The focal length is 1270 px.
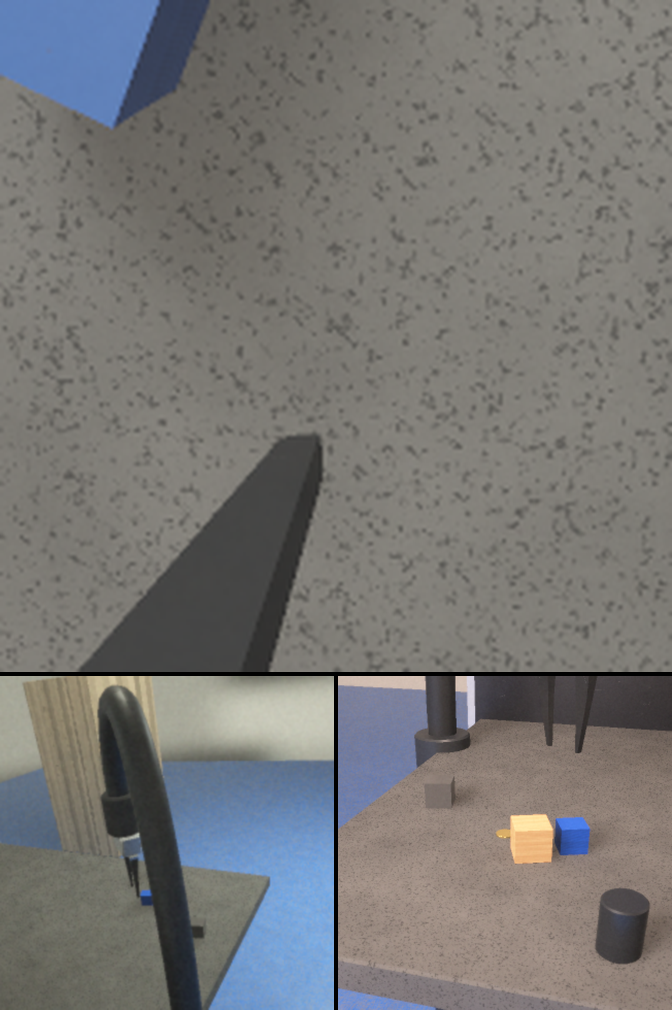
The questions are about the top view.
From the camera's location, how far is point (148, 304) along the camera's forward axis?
222 mm

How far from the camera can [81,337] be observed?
0.744ft

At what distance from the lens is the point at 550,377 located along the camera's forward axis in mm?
211

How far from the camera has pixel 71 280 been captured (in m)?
0.223

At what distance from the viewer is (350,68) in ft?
0.649

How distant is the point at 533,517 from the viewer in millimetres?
222

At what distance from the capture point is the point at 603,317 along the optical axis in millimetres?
205

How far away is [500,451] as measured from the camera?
218 mm
